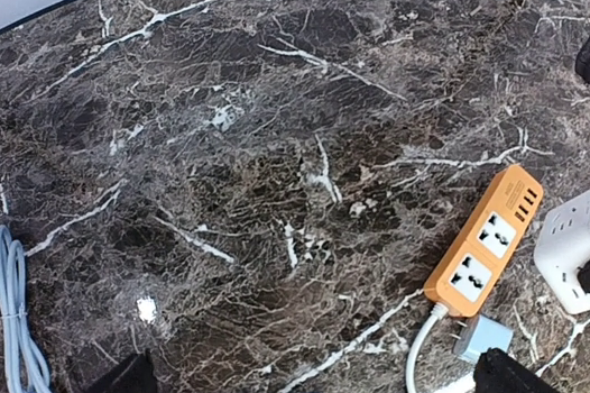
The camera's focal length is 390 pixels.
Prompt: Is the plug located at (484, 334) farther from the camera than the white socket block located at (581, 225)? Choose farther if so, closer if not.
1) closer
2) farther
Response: 2)

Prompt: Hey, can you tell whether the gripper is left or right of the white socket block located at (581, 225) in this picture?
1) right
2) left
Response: 2)

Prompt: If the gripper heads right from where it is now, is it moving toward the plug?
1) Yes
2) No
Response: 1)

